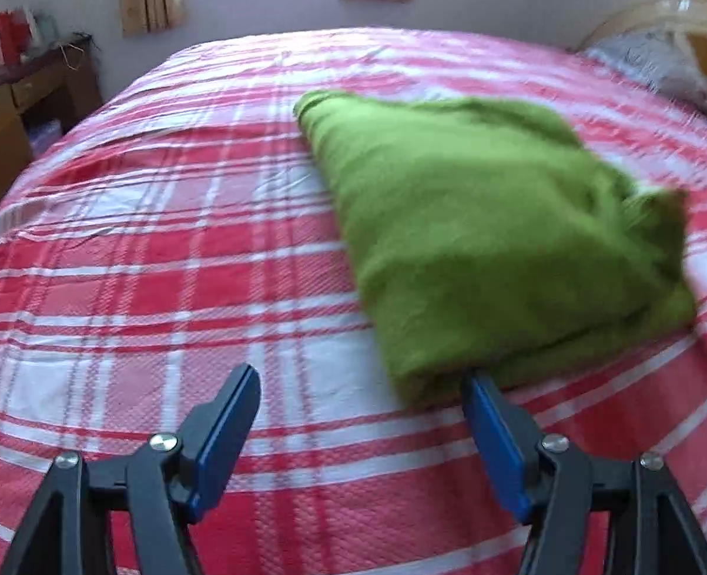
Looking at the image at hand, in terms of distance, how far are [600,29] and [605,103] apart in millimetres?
1362

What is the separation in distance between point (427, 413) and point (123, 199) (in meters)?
0.257

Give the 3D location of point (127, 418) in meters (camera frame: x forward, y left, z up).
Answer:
(0.120, 0.093, -0.055)

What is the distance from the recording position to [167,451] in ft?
0.224

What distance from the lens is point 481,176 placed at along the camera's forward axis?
159mm

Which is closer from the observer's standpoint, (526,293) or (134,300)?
(526,293)

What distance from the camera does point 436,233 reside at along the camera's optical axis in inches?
5.56

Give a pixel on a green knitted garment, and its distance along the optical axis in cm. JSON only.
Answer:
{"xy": [491, 231], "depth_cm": 13.7}

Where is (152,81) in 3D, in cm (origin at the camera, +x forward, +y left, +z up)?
(53.5, 39.7, 40.0)

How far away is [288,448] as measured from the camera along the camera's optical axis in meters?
0.121

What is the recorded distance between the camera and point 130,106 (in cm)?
41.4

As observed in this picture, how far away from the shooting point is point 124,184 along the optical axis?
9.68 inches

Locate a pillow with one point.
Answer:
[662,60]

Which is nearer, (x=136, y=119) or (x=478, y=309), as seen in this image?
(x=478, y=309)

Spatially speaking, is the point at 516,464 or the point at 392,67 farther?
the point at 392,67

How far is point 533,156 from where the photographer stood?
183 millimetres

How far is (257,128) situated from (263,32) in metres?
1.807

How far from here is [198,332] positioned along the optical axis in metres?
0.153

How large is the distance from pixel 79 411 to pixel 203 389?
0.209ft
